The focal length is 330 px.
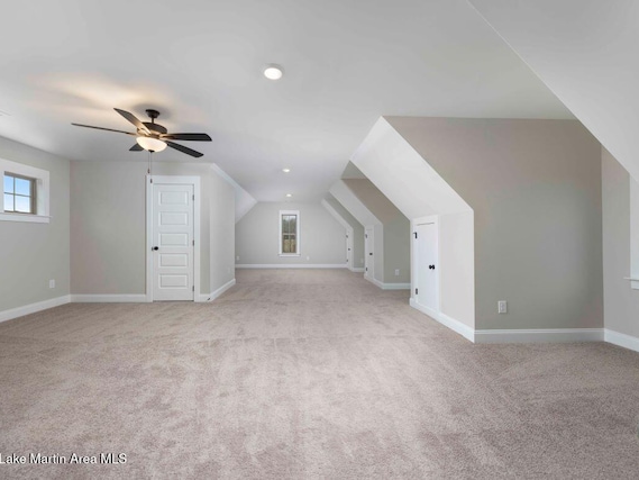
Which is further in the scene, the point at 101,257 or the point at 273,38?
the point at 101,257

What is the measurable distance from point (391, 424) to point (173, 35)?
2690 mm

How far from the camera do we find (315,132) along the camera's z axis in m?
3.94

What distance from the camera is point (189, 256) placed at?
18.4 ft

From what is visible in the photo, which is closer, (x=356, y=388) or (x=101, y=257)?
(x=356, y=388)

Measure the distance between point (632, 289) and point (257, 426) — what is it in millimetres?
3745

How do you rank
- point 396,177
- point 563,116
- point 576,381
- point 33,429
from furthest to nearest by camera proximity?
point 396,177
point 563,116
point 576,381
point 33,429

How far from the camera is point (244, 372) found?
2.65 m

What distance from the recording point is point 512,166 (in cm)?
360

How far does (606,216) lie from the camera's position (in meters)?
3.57

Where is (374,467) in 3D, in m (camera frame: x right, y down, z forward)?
(0.26, 1.06, 1.56)

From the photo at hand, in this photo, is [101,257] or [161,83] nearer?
[161,83]

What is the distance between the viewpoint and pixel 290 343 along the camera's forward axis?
134 inches

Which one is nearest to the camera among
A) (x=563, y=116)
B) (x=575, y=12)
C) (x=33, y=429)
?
(x=575, y=12)

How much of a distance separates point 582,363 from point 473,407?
1512 mm

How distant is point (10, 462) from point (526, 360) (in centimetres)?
363

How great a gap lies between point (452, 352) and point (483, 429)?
1366 mm

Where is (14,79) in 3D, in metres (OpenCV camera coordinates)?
(-2.46, -1.29, 2.61)

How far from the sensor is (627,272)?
3.37 m

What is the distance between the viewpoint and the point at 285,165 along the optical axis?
19.1 feet

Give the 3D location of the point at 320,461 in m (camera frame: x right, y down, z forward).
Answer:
(0.00, 1.06, 1.59)

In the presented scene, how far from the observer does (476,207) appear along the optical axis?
3.57 metres

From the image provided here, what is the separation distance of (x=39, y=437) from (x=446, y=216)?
4.20 m
